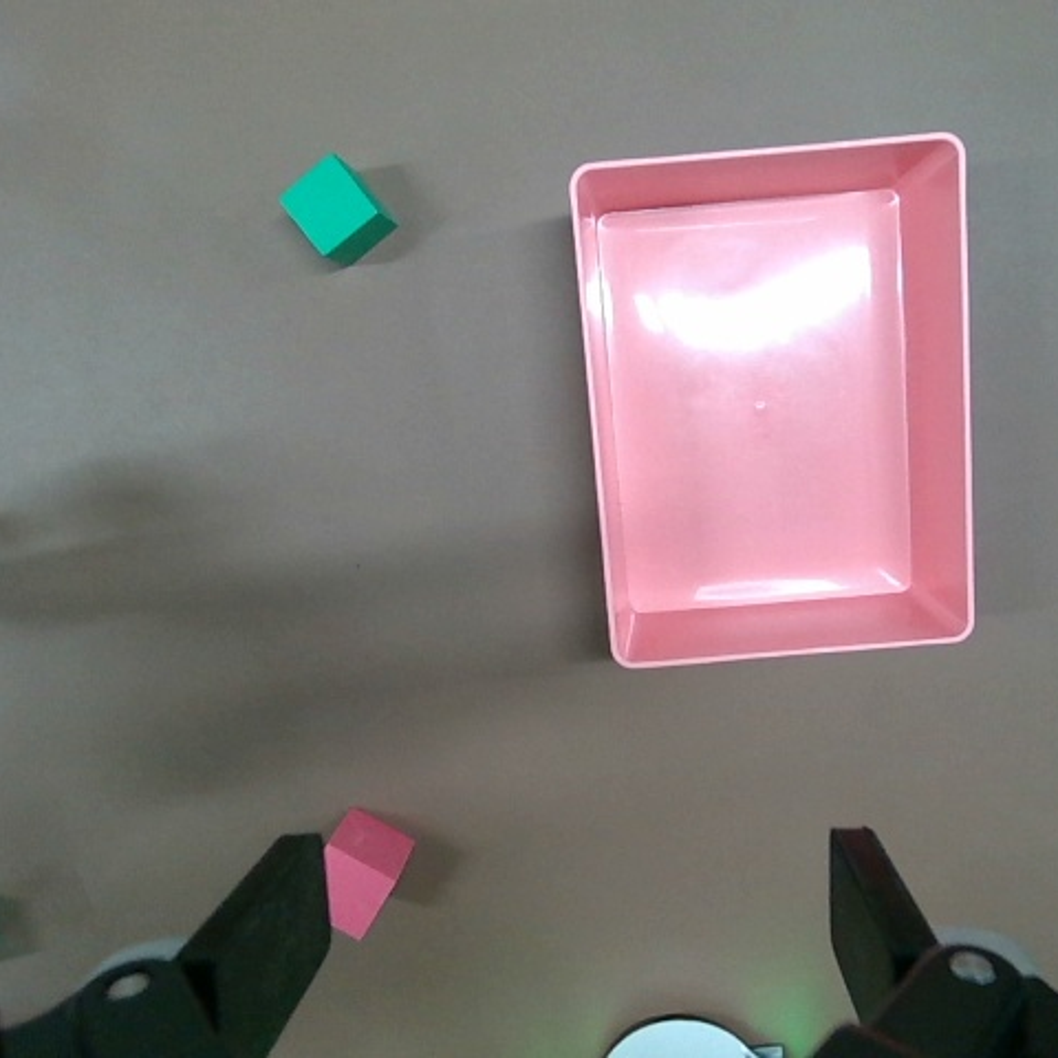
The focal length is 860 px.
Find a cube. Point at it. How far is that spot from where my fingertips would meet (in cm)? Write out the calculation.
Where the fingertips would meet: at (579, 843), depth: about 16.4 cm
Cube: at (329, 203), depth: about 56.8 cm
Forward = object depth - fingertip depth = 56.8 - 16.4 = 40.4 cm
Right of the fingertips: about -19.4 cm
Down from the fingertips: about -28.0 cm
Straight-line distance = sqrt(forward^2 + right^2 + down^2) = sqrt(40.4^2 + (-19.4)^2 + (-28.0)^2) = 52.8 cm
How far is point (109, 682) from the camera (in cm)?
68.1
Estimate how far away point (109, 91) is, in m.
0.600
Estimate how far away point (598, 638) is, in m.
0.670
